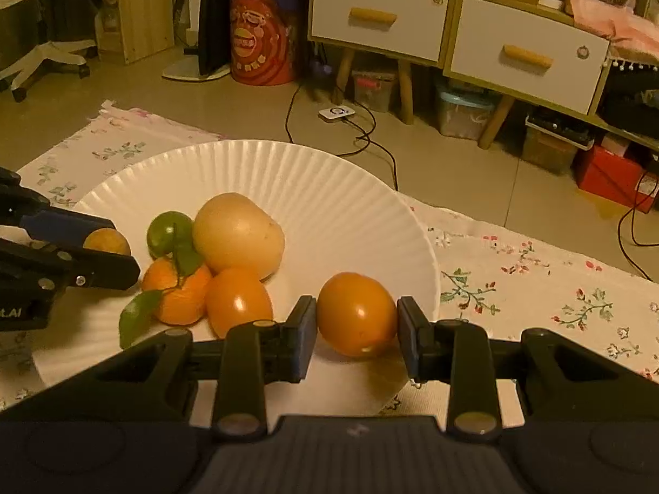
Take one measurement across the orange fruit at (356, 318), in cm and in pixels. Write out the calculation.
Real size: about 3.3 cm
Opposite edges: (356, 272), (356, 358)
Size in the image = 358 - 272 = 86 px
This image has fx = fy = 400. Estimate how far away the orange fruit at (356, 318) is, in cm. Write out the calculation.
Distance = focal length * real size / size in the image = 400 * 3.3 / 86 = 15.3 cm
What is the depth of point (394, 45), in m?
0.970
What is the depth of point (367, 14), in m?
0.937
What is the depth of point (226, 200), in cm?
20.4
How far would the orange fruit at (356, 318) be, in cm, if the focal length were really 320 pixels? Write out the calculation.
Distance = focal length * real size / size in the image = 320 * 3.3 / 86 = 12.3 cm
